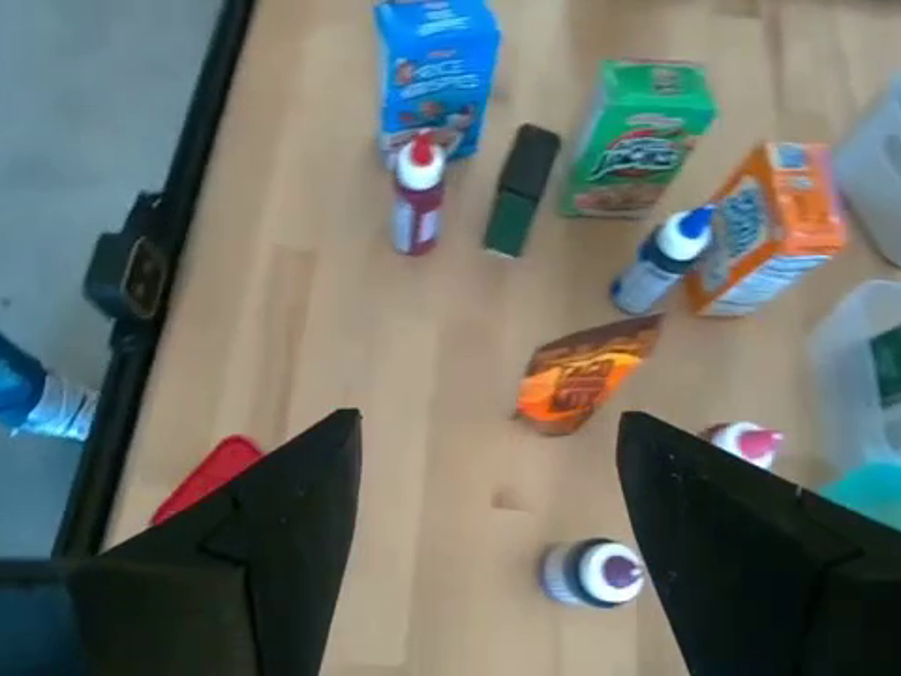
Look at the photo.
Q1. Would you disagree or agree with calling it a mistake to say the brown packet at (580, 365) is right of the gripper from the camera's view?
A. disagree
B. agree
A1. A

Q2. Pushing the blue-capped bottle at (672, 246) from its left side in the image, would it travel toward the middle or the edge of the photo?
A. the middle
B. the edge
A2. B

